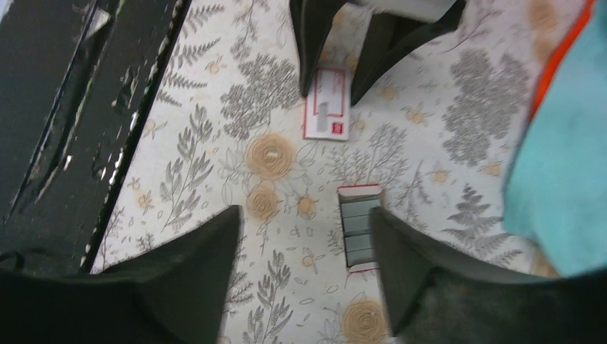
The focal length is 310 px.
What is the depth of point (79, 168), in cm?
24.8
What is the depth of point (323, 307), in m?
0.271
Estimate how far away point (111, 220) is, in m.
0.250
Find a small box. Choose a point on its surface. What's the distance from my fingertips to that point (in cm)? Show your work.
Where the fingertips would meet: pixel (304, 213), depth ≈ 14.9 cm
Small box: pixel (361, 197), depth ≈ 27.0 cm
Forward = object depth − fingertip depth = 27.0 − 14.9 = 12.1 cm
Right of the fingertips ≈ 4.8 cm
Down from the fingertips ≈ 0.1 cm
Straight-line distance = √(forward² + right² + down²) = √(12.1² + 4.8² + 0.1²) = 13.0 cm
